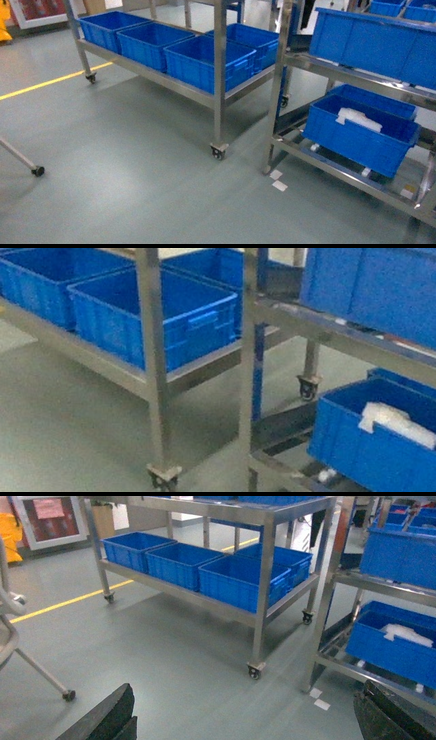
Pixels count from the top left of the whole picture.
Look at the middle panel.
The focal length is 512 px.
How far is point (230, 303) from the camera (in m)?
1.52
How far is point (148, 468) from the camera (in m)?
1.52
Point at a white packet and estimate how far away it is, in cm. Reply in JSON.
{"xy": [398, 424], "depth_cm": 116.0}
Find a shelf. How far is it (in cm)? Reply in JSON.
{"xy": [255, 311], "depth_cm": 111.4}
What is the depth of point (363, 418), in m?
1.19
